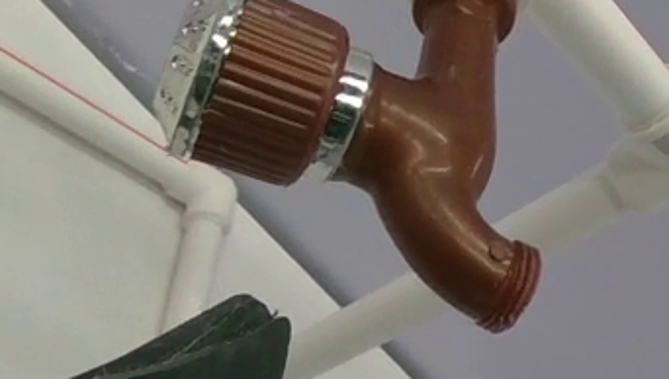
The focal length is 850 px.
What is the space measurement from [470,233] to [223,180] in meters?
0.493

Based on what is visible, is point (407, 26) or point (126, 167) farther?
point (126, 167)

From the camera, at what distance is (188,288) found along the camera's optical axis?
60.1 cm

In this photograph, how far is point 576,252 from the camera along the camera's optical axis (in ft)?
2.084

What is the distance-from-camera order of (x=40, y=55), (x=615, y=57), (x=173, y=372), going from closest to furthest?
1. (x=173, y=372)
2. (x=615, y=57)
3. (x=40, y=55)

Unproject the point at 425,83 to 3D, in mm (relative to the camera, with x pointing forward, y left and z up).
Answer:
(188, -21, 24)

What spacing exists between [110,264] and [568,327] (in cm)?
35.2

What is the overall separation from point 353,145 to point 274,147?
0.051ft

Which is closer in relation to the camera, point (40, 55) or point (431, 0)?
point (431, 0)

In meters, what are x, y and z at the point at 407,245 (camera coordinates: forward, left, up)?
(0.175, -0.016, -0.012)

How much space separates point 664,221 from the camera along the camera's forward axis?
0.596 meters

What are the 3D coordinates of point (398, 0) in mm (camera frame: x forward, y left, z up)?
(571, -45, 126)

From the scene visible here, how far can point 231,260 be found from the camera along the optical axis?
2.142 feet

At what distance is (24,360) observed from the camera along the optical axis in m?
0.513

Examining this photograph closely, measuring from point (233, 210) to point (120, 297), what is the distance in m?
0.115

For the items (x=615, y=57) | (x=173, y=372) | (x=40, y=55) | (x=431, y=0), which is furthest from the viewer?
(x=40, y=55)

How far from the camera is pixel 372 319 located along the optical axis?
1.363 feet

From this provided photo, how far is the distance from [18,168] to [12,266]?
68mm

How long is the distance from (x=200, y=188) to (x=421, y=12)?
0.437 meters

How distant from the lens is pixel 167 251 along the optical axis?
62.3cm

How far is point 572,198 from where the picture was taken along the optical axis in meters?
0.341

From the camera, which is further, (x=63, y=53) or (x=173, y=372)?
(x=63, y=53)

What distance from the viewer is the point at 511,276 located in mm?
167
